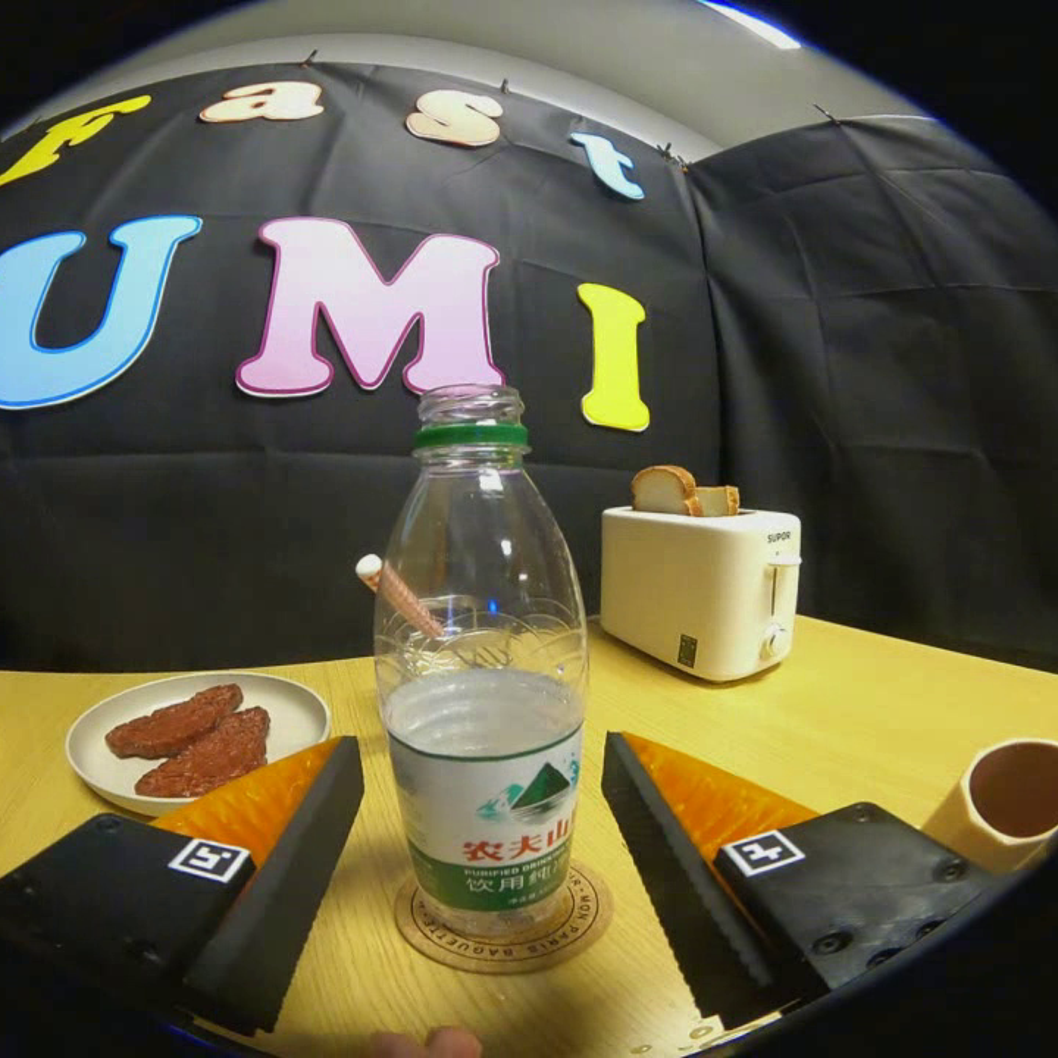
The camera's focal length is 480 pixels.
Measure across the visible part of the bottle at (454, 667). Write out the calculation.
True size ≈ 5.8 cm
Edges: (377, 679), (586, 647)
Size in pixels = sqrt((586 - 377)^2 + (679 - 647)^2) = 211 px
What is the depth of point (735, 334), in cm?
88.8
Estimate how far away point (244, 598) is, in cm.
47.4
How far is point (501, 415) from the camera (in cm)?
12.6
